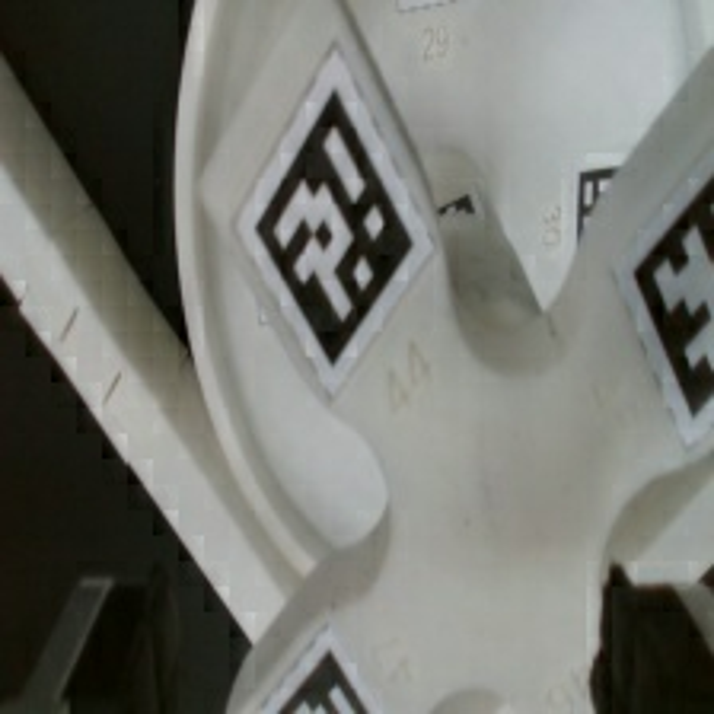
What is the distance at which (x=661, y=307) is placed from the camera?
0.290 ft

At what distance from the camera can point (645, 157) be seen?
0.086m

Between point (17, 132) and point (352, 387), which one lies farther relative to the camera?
point (17, 132)

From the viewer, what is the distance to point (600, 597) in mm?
102

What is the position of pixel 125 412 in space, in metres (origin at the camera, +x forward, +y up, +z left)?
(0.205, -0.014, 0.096)

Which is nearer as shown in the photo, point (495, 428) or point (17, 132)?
point (495, 428)

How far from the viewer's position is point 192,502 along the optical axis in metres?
0.212

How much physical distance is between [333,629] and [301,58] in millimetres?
64

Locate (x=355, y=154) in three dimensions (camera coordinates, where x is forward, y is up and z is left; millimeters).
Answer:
(85, 19, 1)

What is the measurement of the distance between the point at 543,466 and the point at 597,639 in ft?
0.086

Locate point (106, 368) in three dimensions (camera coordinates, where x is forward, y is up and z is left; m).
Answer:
(0.201, -0.004, 0.102)

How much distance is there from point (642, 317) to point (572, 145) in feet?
0.381

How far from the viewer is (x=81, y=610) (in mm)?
74

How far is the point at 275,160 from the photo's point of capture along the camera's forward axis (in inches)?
3.41

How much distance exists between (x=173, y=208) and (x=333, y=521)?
0.104 m

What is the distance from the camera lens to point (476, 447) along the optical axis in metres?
0.097

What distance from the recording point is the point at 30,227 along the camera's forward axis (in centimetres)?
18.8

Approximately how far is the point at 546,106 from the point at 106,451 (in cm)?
20.9

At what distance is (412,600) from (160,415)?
138 millimetres

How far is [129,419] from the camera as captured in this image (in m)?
0.205

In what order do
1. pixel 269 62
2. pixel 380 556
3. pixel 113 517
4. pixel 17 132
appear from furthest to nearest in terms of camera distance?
pixel 113 517, pixel 17 132, pixel 380 556, pixel 269 62

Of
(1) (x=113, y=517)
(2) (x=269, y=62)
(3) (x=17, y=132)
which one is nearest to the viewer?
(2) (x=269, y=62)

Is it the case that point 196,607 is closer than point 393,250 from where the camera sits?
No
